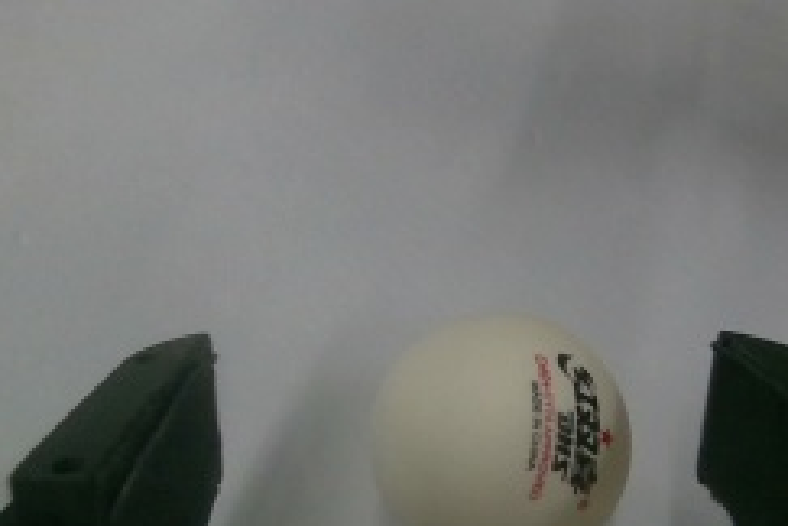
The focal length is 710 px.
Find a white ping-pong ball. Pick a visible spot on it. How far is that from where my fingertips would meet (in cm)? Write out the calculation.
Where the fingertips would meet: pixel (449, 381), depth ~ 11.4 cm
White ping-pong ball: pixel (501, 443), depth ~ 9.4 cm
Ahead = object depth - fingertip depth = 9.4 - 11.4 = -2.0 cm
Right of the fingertips ~ 0.5 cm
Down from the fingertips ~ 0.7 cm
Straight-line distance = sqrt(ahead**2 + right**2 + down**2) = sqrt((-2.0)**2 + 0.5**2 + 0.7**2) = 2.2 cm
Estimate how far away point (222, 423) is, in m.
0.132
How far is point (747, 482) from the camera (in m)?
0.089
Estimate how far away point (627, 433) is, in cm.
10.3
